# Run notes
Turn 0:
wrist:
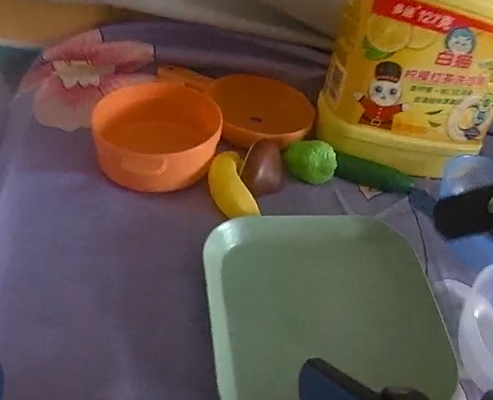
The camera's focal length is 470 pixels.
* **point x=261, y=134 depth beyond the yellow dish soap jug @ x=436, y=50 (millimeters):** 49
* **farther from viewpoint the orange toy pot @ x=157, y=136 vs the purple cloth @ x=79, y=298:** orange toy pot
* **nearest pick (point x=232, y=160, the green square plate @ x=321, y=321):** green square plate @ x=321, y=321
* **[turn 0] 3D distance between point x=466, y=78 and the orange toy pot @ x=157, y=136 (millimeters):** 238
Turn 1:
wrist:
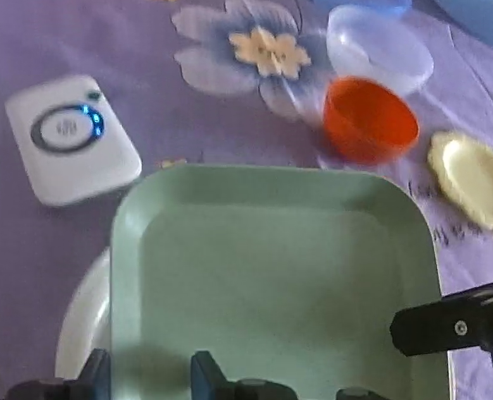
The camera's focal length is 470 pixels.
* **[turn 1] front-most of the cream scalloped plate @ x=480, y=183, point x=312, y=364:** point x=312, y=364
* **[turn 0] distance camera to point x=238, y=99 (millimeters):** 390
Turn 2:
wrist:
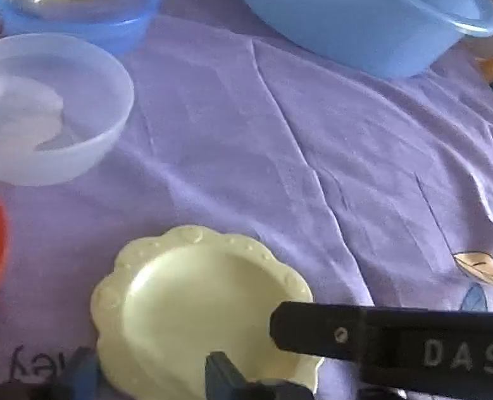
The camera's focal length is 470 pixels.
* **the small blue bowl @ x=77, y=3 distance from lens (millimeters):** 301
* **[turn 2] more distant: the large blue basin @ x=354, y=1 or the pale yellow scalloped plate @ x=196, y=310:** large blue basin
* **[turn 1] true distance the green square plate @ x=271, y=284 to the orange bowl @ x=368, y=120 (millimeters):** 177
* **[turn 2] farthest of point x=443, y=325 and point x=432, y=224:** point x=432, y=224
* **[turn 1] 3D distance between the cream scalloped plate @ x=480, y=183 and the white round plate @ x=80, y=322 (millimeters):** 298
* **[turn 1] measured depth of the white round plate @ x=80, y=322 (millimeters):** 188
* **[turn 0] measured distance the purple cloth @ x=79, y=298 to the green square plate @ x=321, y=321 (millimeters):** 139
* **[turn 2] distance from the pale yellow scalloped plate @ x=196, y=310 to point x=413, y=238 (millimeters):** 152
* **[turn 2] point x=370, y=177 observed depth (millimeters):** 291
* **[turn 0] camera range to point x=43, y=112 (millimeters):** 351
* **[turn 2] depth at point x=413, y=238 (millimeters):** 267
